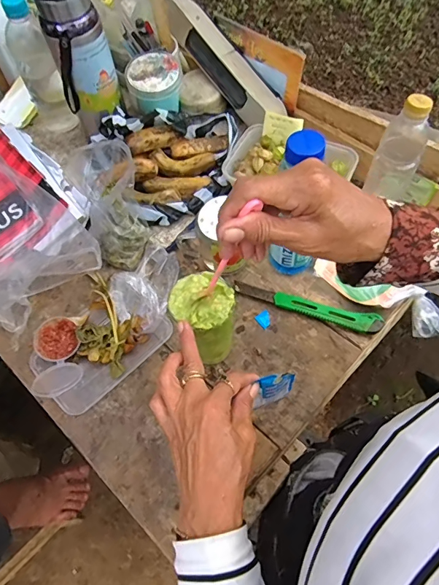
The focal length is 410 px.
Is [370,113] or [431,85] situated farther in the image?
[431,85]

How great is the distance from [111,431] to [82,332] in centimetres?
13.1

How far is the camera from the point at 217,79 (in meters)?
0.667

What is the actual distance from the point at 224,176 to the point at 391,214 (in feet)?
1.168

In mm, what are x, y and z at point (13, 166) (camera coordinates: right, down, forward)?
(-338, -206, 674)

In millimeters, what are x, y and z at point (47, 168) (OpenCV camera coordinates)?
(-279, -202, 669)

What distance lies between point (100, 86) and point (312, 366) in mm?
502

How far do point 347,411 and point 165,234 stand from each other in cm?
96.0

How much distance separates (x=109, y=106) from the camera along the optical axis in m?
0.636

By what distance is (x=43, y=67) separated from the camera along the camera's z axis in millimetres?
623

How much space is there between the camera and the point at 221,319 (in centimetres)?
41.8

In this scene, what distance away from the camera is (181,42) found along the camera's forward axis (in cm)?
67.1

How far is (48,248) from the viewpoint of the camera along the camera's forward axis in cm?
60.3

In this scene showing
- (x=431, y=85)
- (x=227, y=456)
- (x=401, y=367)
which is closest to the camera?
(x=227, y=456)

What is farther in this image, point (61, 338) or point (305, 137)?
point (61, 338)

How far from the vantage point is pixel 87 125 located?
67.2 cm

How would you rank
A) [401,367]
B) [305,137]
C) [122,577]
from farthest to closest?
[401,367], [122,577], [305,137]

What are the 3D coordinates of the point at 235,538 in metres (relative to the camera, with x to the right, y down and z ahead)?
(0.012, 0.182, 0.303)

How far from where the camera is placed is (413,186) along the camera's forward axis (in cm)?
59.2

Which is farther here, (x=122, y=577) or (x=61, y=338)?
(x=122, y=577)

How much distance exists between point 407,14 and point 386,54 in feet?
0.450

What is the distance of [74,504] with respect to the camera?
0.853 metres

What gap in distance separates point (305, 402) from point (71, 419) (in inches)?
11.17
